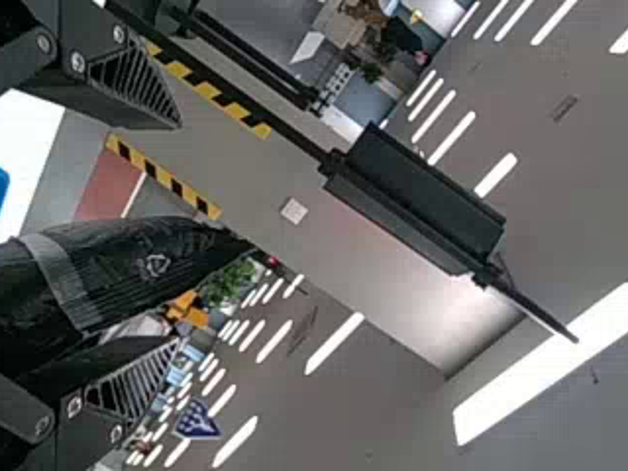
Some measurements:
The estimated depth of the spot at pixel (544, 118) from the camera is 3.91m.
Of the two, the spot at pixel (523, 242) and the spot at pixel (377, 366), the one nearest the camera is the spot at pixel (523, 242).
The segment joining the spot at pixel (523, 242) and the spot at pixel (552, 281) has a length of 0.57m.
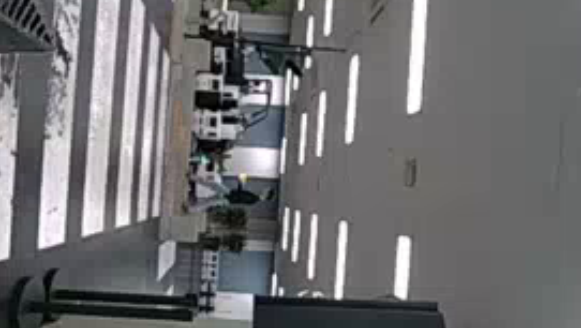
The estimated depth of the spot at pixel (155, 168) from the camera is 5.70m.
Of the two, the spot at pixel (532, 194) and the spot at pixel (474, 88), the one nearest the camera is the spot at pixel (532, 194).
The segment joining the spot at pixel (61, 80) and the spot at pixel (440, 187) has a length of 2.87m.
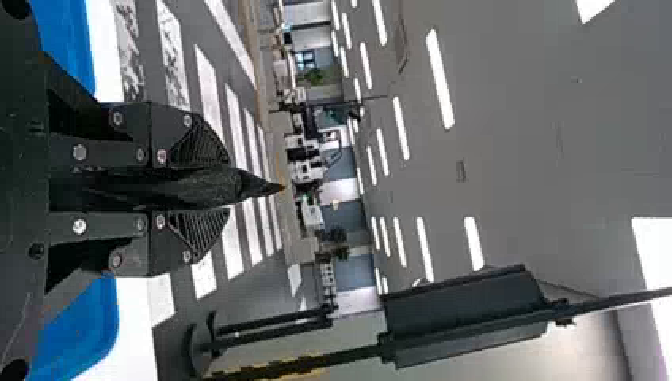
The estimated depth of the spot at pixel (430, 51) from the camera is 4.45m.
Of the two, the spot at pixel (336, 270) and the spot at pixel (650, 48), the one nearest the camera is the spot at pixel (650, 48).
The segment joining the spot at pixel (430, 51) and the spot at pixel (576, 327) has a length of 3.53m.
